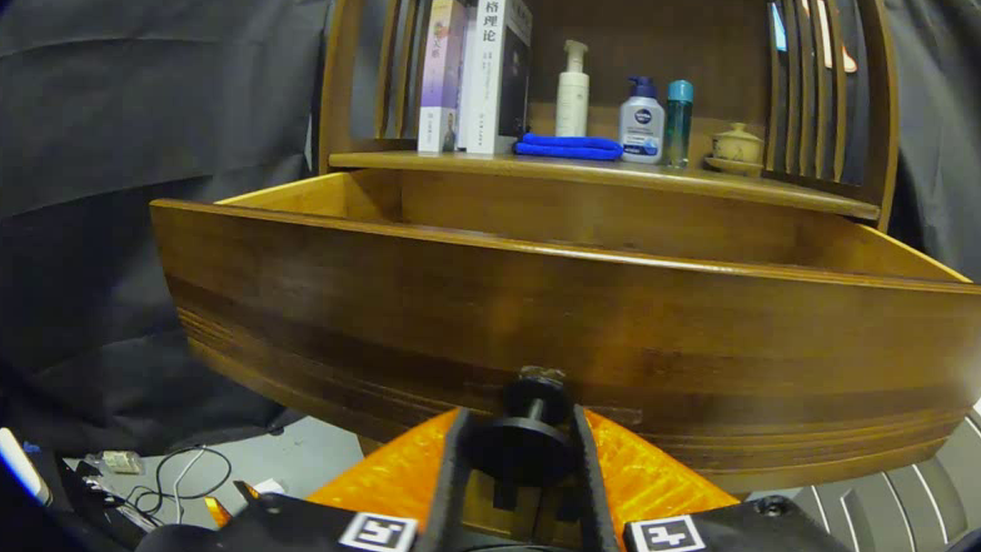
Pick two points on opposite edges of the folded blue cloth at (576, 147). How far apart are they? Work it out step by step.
Actual span ≈ 13.8 cm
Endpoints: (514, 145), (623, 150)
Apparent span = sqrt((623 - 514)^2 + (150 - 145)^2) = 109 px
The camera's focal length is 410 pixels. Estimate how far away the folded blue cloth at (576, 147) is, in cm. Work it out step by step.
Depth = focal length * actual span / apparent span = 410 * 13.8 / 109 = 51.9 cm
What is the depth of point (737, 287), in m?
0.130
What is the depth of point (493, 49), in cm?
43.9
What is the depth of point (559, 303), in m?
0.145
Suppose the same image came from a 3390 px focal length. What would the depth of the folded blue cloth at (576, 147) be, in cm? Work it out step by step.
Depth = focal length * actual span / apparent span = 3390 * 13.8 / 109 = 429.2 cm
